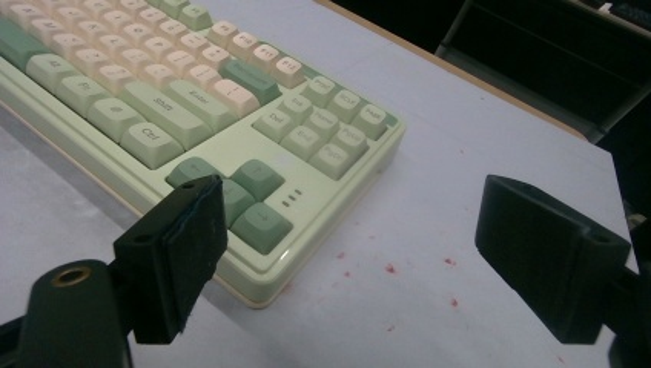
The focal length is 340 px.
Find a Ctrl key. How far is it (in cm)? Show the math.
Location: (145, 141)
Opposite edges: (129, 128), (169, 160)
Apparent span = √((169 − 129)² + (160 − 128)²) = 51 px
Actual span ≈ 2.2 cm
Distance = focal length × actual span ÷ apparent span = 340 × 2.2 ÷ 51 = 14.7 cm
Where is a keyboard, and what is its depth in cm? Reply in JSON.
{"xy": [168, 98], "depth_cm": 17.3}
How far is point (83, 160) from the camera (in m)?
0.15
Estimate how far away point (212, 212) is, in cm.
9.1
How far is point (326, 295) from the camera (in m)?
0.15
